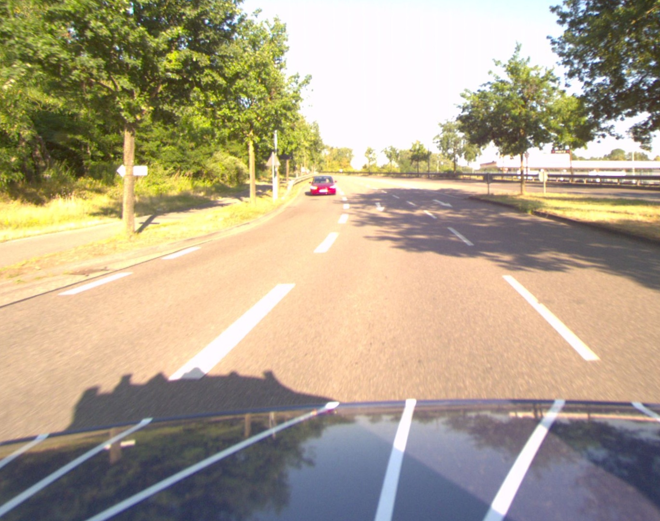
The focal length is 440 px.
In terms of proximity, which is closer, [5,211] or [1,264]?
[1,264]

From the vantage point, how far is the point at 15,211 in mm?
18225

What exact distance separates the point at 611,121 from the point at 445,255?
22.8 feet

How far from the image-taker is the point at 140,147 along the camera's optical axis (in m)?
33.8

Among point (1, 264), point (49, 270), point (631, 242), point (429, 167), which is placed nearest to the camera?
point (631, 242)

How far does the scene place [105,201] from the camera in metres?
23.6

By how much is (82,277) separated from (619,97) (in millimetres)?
15371

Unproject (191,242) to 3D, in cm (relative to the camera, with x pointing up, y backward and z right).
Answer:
(58, -1277, -353)

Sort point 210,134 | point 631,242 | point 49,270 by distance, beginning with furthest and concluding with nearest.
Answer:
point 210,134 > point 49,270 > point 631,242

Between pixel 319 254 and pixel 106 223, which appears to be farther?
pixel 106 223

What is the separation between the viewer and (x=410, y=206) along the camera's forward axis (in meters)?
22.1

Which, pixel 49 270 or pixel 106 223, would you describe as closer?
pixel 49 270

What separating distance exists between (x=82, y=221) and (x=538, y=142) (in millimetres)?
18841

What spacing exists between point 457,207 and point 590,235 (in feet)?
31.9

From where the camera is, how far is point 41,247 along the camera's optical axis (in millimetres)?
12675

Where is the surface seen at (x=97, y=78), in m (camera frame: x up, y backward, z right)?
(4.49, -11.35, -5.52)

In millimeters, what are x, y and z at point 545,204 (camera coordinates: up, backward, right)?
(2237, -17110, 9109)

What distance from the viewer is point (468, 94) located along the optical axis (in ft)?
76.1

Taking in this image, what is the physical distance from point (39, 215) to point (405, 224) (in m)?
13.2

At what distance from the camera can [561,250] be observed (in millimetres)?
8387

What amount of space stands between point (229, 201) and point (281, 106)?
9.01m

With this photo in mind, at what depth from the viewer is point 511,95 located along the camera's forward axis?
1871 cm

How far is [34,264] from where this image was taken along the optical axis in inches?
425
